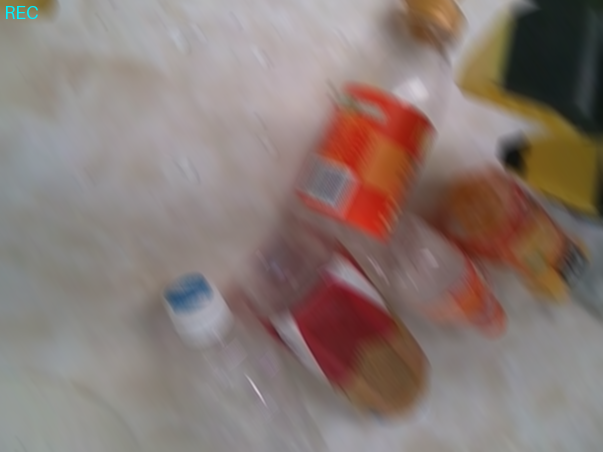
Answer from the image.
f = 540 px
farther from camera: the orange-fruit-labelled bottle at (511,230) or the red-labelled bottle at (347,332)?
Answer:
the orange-fruit-labelled bottle
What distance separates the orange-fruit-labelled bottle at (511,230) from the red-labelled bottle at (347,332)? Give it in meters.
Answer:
about 0.14 metres
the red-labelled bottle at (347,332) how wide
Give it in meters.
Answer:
about 0.06 metres
